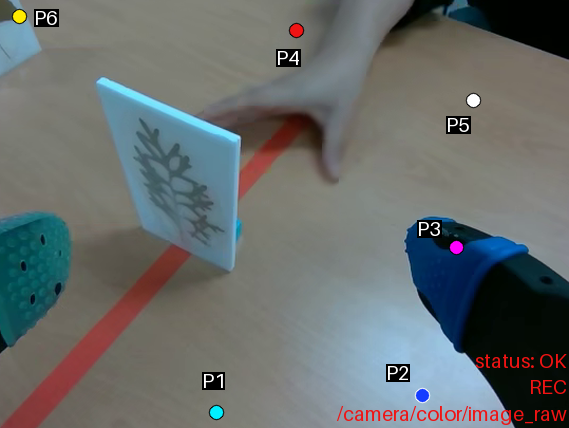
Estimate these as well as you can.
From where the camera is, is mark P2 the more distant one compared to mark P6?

no

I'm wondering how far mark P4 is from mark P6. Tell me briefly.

Close to 322 millimetres.

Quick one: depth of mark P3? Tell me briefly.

Estimated at 93 millimetres.

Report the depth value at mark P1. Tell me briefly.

That's 280 millimetres.

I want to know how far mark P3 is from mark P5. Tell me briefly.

Close to 450 millimetres.

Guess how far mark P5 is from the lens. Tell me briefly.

I'd say 481 millimetres.

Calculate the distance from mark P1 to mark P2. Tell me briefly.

Best guess: 147 millimetres.

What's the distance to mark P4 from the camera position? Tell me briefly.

542 millimetres from the camera.

